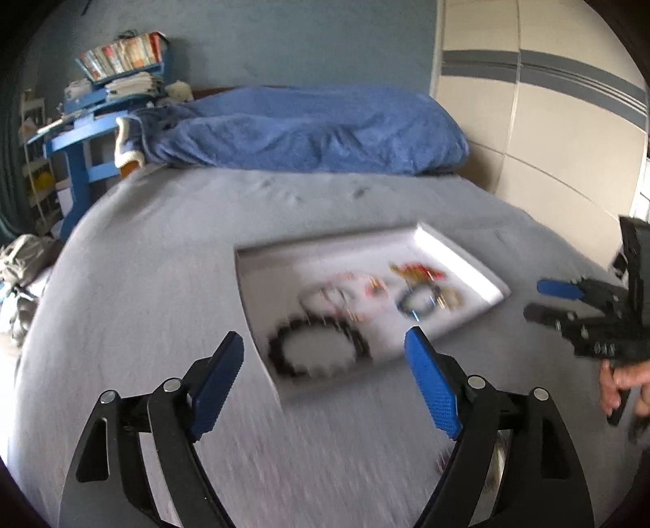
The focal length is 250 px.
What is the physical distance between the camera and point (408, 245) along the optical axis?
38.5cm

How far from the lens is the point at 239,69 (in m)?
1.10

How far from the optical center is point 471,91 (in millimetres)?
1199

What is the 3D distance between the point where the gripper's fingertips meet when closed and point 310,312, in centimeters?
12.4

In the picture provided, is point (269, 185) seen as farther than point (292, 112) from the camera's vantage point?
No

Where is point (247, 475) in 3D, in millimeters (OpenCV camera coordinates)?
(-52, 138, 119)

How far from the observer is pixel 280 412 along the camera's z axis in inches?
6.41

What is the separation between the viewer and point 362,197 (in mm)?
567

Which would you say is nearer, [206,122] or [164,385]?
[164,385]

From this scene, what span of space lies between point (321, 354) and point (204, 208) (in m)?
0.39

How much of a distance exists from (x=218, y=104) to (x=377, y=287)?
1.07m

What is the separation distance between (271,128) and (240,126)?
0.11 metres

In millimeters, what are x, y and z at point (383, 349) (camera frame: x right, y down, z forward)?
(54, 75, 219)

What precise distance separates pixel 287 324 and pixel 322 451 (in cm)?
11.7

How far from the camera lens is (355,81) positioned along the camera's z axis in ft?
4.43

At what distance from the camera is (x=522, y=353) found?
0.700 ft

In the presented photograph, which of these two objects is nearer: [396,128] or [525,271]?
[525,271]

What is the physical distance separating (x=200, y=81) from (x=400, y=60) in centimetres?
139.4

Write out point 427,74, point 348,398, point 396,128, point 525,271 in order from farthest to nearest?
point 427,74
point 396,128
point 525,271
point 348,398

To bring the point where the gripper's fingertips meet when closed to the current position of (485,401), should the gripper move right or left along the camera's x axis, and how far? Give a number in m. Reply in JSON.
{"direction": "right", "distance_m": 0.050}

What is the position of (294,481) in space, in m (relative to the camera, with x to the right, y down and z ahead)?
(-0.020, 0.140, 0.120)

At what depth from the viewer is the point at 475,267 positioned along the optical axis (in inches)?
11.87

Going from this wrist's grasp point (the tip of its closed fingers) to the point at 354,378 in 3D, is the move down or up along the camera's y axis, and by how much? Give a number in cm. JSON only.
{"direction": "down", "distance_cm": 4.8}

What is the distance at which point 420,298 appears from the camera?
0.28 meters

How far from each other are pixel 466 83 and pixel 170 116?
6.082 ft

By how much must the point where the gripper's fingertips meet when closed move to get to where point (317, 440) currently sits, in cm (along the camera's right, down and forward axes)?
(-0.5, 8.7, 1.7)

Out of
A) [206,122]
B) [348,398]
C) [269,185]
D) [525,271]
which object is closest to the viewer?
[348,398]
